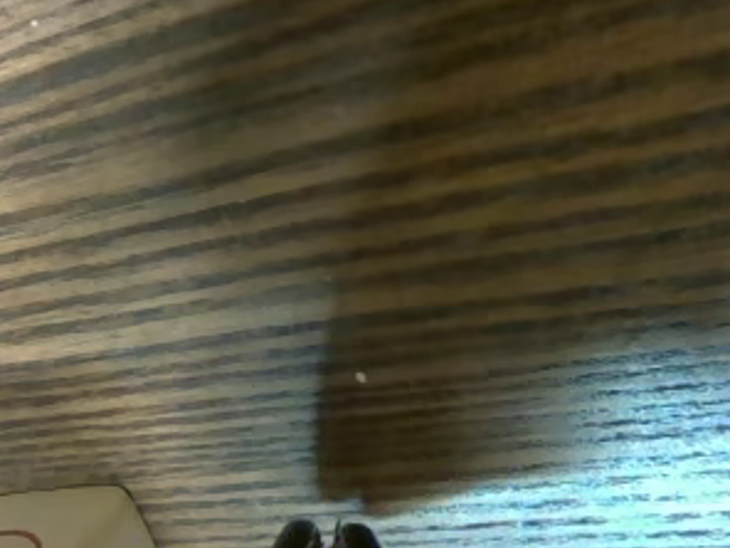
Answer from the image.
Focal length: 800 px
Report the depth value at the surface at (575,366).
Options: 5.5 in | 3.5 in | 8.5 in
3.5 in
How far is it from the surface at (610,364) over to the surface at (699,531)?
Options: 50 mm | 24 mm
24 mm
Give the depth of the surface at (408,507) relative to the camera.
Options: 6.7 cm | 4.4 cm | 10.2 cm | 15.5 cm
10.2 cm
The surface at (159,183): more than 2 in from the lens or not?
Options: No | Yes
Yes
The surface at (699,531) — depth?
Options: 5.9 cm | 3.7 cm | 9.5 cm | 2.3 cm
9.5 cm
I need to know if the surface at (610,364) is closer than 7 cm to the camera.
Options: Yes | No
No
